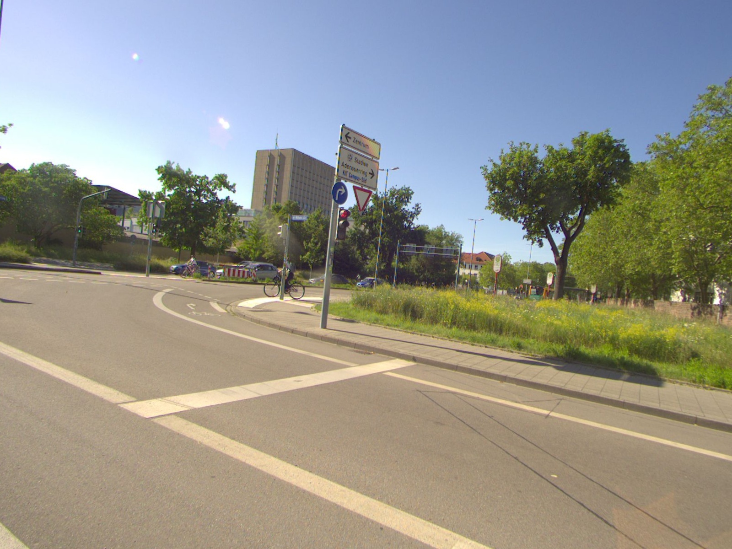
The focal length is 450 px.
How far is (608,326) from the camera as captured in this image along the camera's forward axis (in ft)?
39.6

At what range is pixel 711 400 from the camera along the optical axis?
325 inches

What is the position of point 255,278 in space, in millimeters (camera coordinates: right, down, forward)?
(-8089, 291, 33283)

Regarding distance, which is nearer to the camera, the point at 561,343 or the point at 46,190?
the point at 561,343

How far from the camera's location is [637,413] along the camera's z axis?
24.0ft

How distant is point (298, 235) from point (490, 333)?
5739 cm

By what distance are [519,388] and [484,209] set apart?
797 inches

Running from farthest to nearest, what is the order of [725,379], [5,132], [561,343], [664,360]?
[5,132] > [561,343] > [664,360] > [725,379]

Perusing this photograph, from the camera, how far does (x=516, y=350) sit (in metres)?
11.4

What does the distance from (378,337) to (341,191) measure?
3.86m

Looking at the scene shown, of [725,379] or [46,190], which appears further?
[46,190]

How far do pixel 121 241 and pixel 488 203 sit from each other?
49117mm

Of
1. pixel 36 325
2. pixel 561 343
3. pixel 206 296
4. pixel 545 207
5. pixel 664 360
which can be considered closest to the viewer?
pixel 36 325

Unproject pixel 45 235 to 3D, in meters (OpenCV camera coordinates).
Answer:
(-28.95, -3.36, 41.59)

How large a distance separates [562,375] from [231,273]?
2639cm

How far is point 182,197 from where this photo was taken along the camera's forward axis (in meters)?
53.9

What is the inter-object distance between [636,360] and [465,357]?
4.27 metres

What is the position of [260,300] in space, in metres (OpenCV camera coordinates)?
(-4.25, 1.03, 18.25)

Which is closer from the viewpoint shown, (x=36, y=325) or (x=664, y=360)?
(x=36, y=325)

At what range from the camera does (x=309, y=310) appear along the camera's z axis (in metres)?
16.3

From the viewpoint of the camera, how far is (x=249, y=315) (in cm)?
1363

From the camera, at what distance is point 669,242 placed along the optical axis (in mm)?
37341

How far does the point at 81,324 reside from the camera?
915 cm
